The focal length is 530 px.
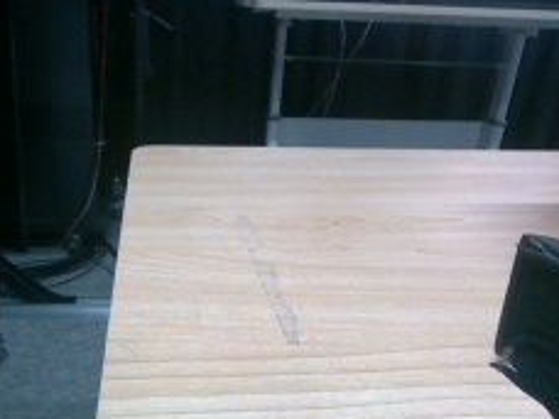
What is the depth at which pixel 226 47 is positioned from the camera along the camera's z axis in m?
1.322

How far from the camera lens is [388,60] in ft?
4.661

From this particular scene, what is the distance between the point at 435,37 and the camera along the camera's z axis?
4.667 ft

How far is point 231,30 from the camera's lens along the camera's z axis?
1309 mm

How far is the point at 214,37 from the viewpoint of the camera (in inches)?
51.48

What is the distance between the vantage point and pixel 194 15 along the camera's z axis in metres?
1.281

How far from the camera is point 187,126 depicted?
1.376m

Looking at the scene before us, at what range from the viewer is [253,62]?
1.343 metres
